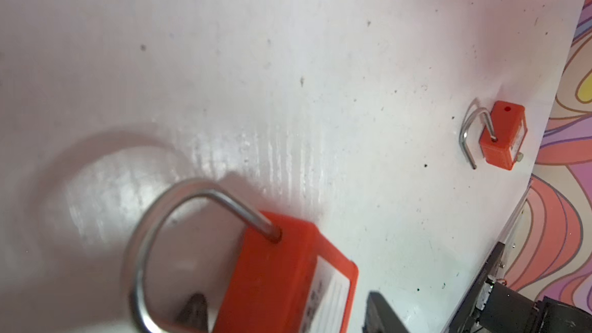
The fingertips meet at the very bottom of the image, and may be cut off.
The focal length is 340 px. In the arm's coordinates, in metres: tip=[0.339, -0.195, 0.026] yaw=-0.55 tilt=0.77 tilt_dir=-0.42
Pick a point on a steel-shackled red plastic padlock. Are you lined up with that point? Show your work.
Steel-shackled red plastic padlock: pixel (280, 307)
Where the gripper would land if lowered vertically: (282, 318)
Offset right in the image: about -0.005 m
Offset up in the image: about 0.010 m
Image right, in the arm's axes = (cos(yaw), sin(yaw)) = (cos(-0.55), sin(-0.55)) = (0.853, -0.523)
Image up, in the arm's axes = (-sin(yaw), cos(yaw)) = (0.523, 0.853)
Move = offset right * image right + offset up * image up = -0.005 * (0.853, -0.523) + 0.010 * (0.523, 0.853) = (0.001, 0.011) m
New position = tip + move = (0.339, -0.195) + (0.001, 0.011) = (0.340, -0.184) m
Distance to move = sqrt(0.001^2 + 0.011^2) = 0.011 m
Lined up (within 0.02 m)? 0.011 < 0.02, so yes
